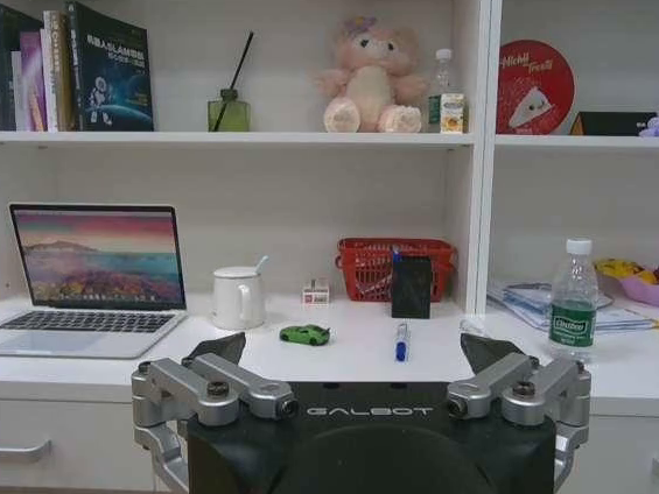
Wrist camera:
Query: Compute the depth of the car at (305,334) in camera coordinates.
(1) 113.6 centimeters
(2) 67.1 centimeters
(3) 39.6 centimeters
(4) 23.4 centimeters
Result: (2)
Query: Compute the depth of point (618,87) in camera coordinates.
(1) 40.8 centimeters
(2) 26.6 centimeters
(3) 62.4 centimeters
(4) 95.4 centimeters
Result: (4)
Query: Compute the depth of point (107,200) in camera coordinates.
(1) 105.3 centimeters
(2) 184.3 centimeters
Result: (1)
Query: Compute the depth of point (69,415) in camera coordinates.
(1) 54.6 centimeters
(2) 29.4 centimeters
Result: (1)
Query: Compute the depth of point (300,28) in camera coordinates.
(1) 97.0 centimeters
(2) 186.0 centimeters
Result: (1)
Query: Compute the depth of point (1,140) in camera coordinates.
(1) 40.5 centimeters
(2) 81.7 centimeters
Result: (2)
